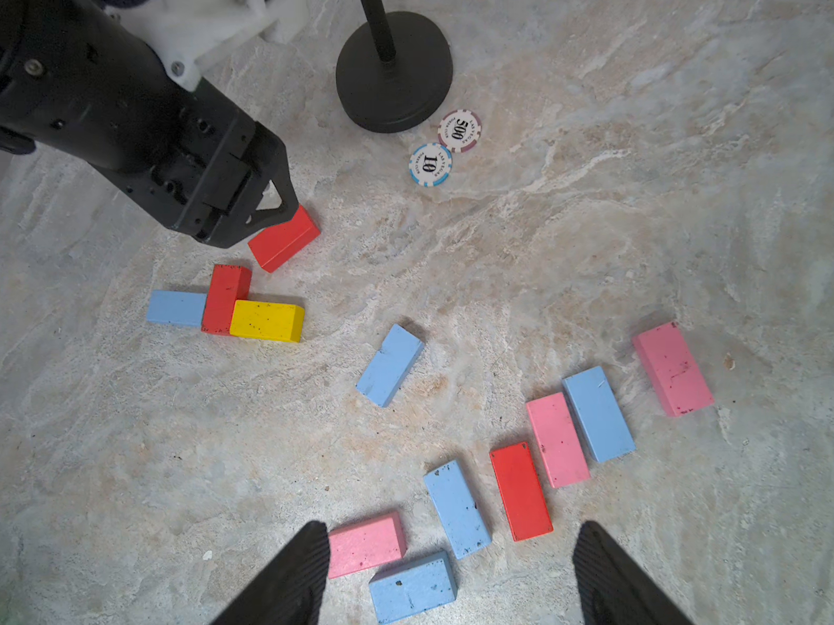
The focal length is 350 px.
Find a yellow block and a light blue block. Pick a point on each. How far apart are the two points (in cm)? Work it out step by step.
Yellow block: pixel (261, 321), depth ≈ 31.4 cm
Light blue block: pixel (415, 586), depth ≈ 26.0 cm
Offset in the image plane ≈ 23.1 cm
Depth offset = 31.4 - 26.0 = 5.4 cm
Distance = √(offset in the image plane² + depth offset²) = √(23.1² + 5.4²) = 23.7 cm
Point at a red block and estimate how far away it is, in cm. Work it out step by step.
Location: (517, 479)
Opposite edges: (501, 497), (540, 486)
Apparent size = √((540 - 501)² + (497 - 486)²) = 41 px
True size ≈ 2.9 cm
Depth = focal length · true size / apparent size = 350 · 2.9 / 41 = 24.8 cm
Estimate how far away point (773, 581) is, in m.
0.24
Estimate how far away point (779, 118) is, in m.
0.29
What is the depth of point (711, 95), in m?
0.30
